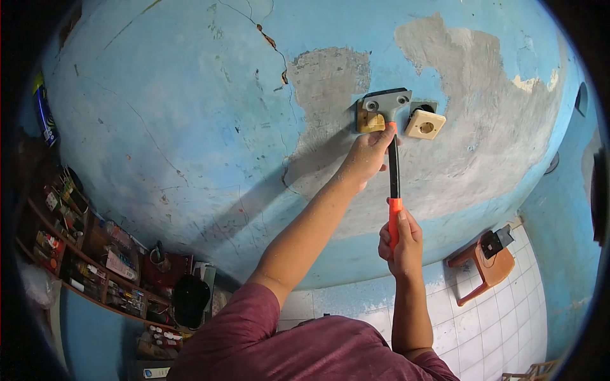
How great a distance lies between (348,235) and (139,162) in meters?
0.777

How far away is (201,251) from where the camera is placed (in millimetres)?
784

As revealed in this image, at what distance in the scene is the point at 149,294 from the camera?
566 millimetres

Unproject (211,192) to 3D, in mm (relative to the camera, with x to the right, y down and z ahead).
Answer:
(-273, -12, 505)

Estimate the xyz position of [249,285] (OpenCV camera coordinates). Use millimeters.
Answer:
(-101, 152, 297)

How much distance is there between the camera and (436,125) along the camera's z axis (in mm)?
340

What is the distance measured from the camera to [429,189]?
0.578 m

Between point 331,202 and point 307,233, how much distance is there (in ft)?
0.215

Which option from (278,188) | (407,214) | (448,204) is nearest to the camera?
(407,214)

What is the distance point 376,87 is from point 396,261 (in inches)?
12.73

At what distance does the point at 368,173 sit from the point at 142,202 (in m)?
0.726

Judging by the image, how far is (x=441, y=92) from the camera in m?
0.310

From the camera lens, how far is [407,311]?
0.304 m

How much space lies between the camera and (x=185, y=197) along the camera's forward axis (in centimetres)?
51.0

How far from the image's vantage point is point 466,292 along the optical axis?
118.4 cm

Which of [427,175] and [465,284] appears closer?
[427,175]

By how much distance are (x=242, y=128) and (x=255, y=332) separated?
36.5 cm

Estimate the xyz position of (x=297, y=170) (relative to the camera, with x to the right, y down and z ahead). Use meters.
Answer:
(-0.026, -0.063, 0.471)

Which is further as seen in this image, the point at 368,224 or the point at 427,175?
the point at 368,224

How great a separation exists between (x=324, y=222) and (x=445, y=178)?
492 mm

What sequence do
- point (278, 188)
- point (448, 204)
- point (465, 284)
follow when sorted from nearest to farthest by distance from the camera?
point (278, 188) → point (448, 204) → point (465, 284)

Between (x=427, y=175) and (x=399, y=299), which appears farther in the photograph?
(x=427, y=175)

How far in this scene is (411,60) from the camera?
264 mm
